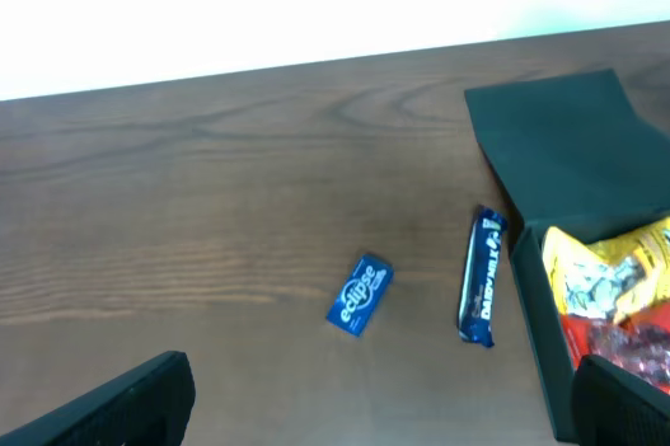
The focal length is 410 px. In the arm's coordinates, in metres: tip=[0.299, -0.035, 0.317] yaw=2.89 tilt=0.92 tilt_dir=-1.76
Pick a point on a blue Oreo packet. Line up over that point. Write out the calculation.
Blue Oreo packet: at (356, 300)
Spot straight below the gripper: (402, 419)
Offset right in the picture ~ -0.044 m
Offset up in the picture ~ 0.110 m
Picture right, in the arm's axes = (cos(yaw), sin(yaw)) = (cos(2.89), sin(2.89)) = (-0.969, 0.249)
Picture up, in the arm's axes = (-sin(yaw), cos(yaw)) = (-0.249, -0.969)
Move = offset right * picture right + offset up * picture up = -0.044 * (-0.969, 0.249) + 0.110 * (-0.249, -0.969) = (0.015, -0.118) m
Goal = tip + move = (0.299, -0.035) + (0.015, -0.118) = (0.314, -0.153) m
Distance to move = sqrt(0.015**2 + (-0.118)**2) = 0.119 m
Lined up before moving (within 0.02 m)? 0.119 >= 0.02, so no
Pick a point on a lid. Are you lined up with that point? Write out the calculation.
Lid: at (582, 159)
Spot straight below the gripper: (402, 419)
Offset right in the picture ~ 0.205 m
Offset up in the picture ~ 0.260 m
Picture right, in the arm's axes = (cos(yaw), sin(yaw)) = (cos(2.89), sin(2.89)) = (-0.969, 0.249)
Picture up, in the arm's axes = (-sin(yaw), cos(yaw)) = (-0.249, -0.969)
Move = offset right * picture right + offset up * picture up = 0.205 * (-0.969, 0.249) + 0.260 * (-0.249, -0.969) = (-0.263, -0.201) m
Goal = tip + move = (0.299, -0.035) + (-0.263, -0.201) = (0.036, -0.236) m
Distance to move = sqrt((-0.263)**2 + (-0.201)**2) = 0.331 m
Lined up (within 0.02 m)? 0.331 >= 0.02, so no
